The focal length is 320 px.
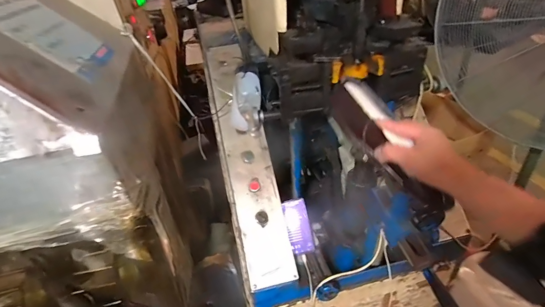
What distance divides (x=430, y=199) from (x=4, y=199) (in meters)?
0.590

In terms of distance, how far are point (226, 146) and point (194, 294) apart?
1.869 feet

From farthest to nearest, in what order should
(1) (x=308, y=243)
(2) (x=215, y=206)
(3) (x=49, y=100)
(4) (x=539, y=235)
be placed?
(2) (x=215, y=206), (1) (x=308, y=243), (3) (x=49, y=100), (4) (x=539, y=235)

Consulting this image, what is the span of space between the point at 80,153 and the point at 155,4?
2.434 meters

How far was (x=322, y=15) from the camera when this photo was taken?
0.764 metres

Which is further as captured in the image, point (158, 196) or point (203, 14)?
point (203, 14)

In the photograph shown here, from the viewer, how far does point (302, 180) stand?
131.2 cm

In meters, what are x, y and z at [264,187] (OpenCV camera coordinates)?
(-0.022, 0.097, 0.912)

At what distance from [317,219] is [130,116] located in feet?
2.985

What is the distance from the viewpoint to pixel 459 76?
214.8 centimetres

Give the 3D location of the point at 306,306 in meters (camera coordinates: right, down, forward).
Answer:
(0.094, 0.422, 0.881)

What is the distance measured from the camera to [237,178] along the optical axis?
92.1cm

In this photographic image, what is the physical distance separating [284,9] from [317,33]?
0.301ft

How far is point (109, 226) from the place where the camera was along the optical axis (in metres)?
0.519

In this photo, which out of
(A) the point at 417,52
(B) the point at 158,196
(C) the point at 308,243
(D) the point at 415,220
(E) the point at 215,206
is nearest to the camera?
(D) the point at 415,220

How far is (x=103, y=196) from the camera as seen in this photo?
483 mm

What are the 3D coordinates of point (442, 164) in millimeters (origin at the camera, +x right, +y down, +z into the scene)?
(217, 14, 407)

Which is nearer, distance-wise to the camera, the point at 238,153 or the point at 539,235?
the point at 539,235

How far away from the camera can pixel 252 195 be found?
0.904m

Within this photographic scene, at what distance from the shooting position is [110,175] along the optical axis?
46.4cm

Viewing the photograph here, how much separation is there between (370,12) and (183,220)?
0.702 metres

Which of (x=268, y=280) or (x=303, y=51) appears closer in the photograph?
(x=303, y=51)

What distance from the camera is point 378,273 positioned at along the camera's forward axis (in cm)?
89.0
